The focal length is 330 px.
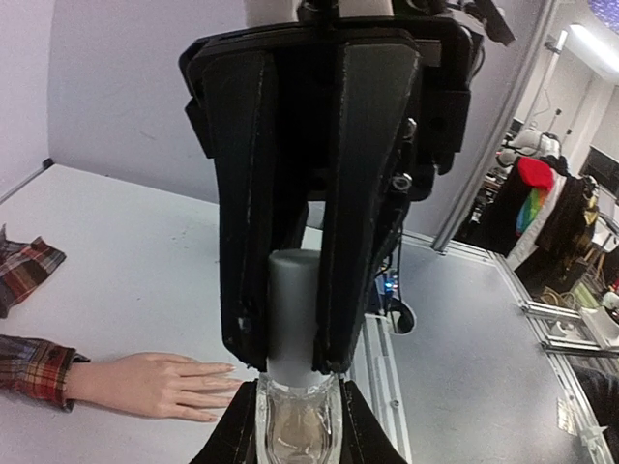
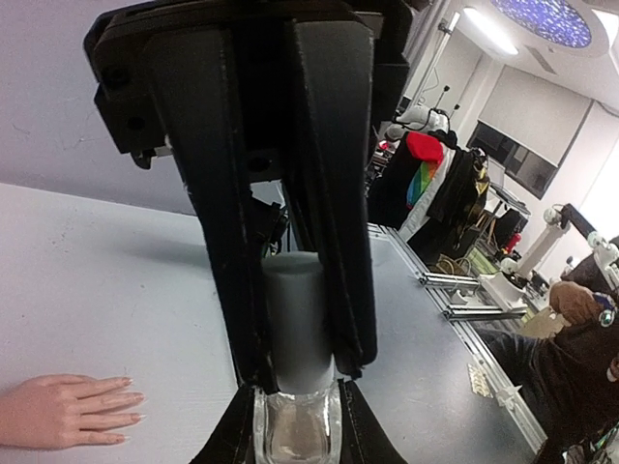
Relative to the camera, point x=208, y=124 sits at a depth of sixty millimetres.
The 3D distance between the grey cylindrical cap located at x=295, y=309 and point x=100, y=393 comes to three hundred fifty-five millimetres.
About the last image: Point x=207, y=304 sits four hundred ninety-six millimetres from the camera.
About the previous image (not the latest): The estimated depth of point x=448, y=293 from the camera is six hundred fifty-three millimetres.
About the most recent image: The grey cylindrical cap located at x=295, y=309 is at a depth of sixty-six millimetres.
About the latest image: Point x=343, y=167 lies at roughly sixty millimetres from the camera.
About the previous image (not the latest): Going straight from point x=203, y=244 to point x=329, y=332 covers five hundred sixty-three millimetres.
